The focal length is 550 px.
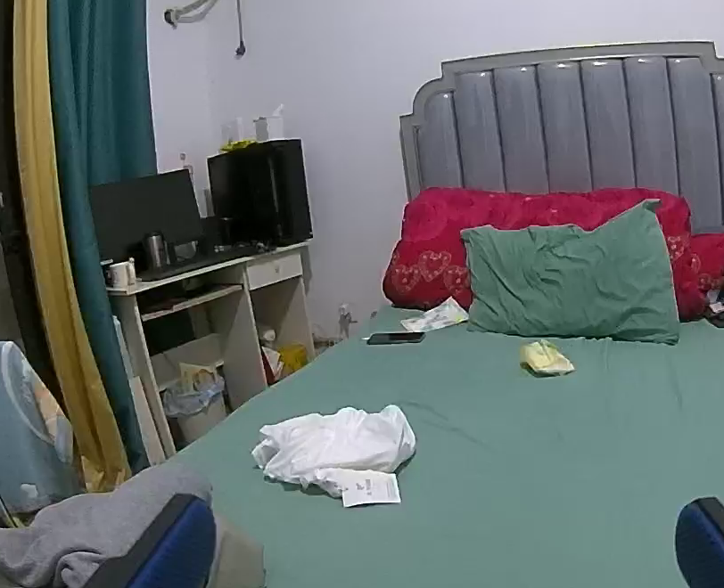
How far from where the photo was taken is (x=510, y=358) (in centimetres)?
125.7

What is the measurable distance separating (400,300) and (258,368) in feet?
2.224

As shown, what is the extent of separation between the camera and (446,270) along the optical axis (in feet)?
5.594

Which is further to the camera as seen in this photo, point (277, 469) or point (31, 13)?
point (31, 13)

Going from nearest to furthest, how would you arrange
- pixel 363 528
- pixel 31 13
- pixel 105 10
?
pixel 363 528
pixel 31 13
pixel 105 10

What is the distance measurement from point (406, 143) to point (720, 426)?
1.666 metres

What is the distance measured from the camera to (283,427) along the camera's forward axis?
92.0 cm

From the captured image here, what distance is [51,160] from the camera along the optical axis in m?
1.488

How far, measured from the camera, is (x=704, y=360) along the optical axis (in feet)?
3.384

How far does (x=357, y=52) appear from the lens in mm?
2148

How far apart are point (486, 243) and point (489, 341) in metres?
0.356

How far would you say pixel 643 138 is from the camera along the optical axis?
174.8 centimetres

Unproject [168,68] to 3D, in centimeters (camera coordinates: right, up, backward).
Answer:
(-91.5, 103.7, -224.4)

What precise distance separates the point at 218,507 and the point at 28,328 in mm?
1239

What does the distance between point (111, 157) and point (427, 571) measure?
191.3 centimetres

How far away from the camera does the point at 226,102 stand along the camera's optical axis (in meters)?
2.456

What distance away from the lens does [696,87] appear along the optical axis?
1610mm

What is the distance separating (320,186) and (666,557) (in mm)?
2077

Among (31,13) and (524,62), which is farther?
(524,62)

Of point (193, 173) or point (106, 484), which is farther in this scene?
point (193, 173)

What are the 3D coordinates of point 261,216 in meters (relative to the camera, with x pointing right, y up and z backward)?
(-0.410, 0.313, -2.166)

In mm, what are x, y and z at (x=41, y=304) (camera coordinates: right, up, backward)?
(-1023, -14, -1511)

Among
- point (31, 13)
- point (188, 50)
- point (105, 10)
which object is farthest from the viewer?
point (188, 50)
